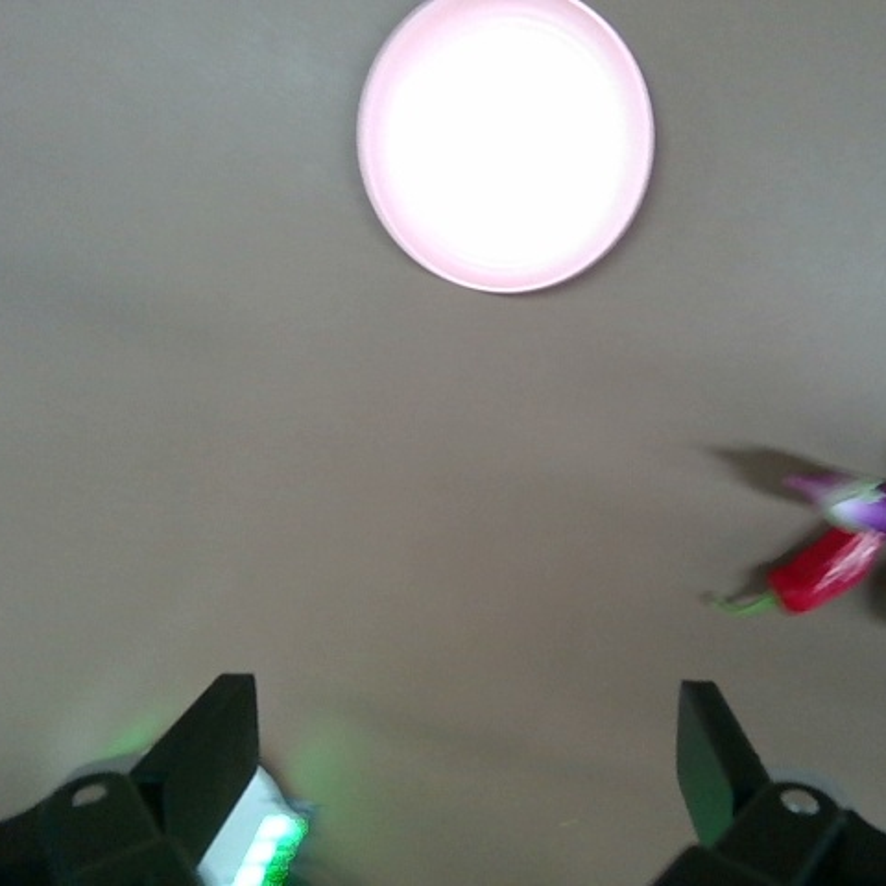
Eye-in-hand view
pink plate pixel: (508, 139)
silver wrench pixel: Not in this picture.
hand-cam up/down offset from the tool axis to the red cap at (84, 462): No red cap visible.
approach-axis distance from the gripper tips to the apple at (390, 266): No apple in this image.
